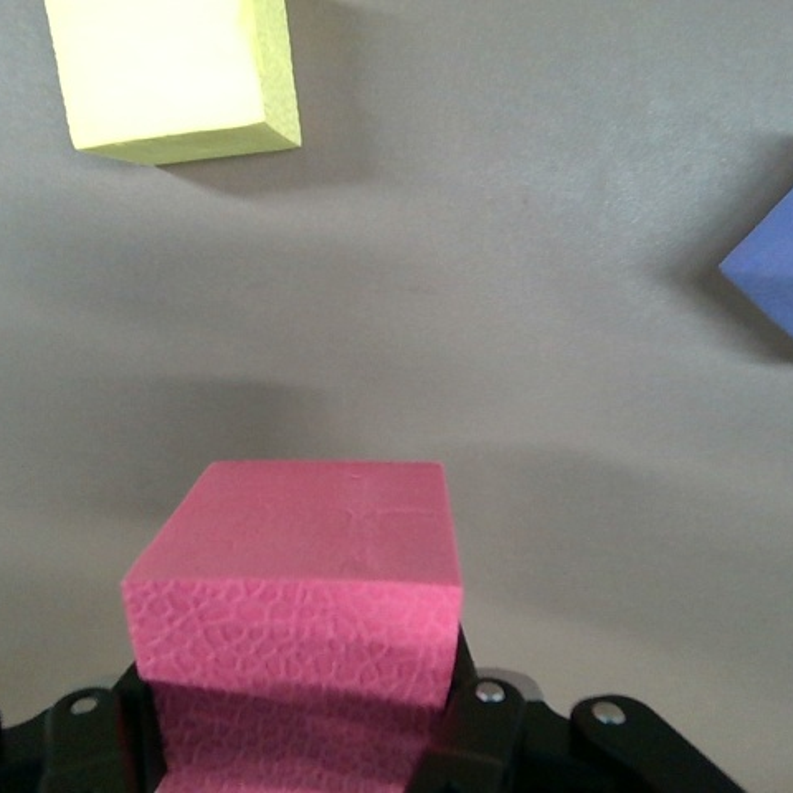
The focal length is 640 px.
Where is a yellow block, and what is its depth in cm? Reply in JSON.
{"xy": [170, 81], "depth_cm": 19.3}
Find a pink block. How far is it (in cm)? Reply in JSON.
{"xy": [294, 598], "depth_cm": 12.0}
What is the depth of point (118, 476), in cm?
29.7
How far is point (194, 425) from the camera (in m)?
0.285
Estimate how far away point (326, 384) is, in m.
0.273
